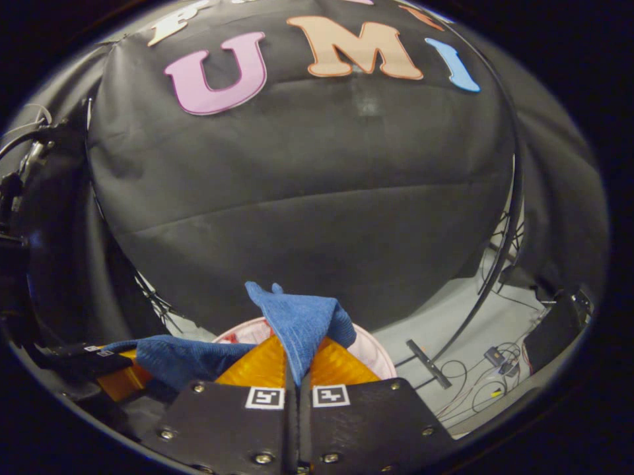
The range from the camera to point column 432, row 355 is 818 mm.
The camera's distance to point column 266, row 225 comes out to 530 mm.
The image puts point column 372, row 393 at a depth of 60 mm.
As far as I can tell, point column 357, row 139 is 466 mm from the camera.
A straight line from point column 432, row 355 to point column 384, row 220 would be 901 mm long.
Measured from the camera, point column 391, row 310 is 853 mm away.
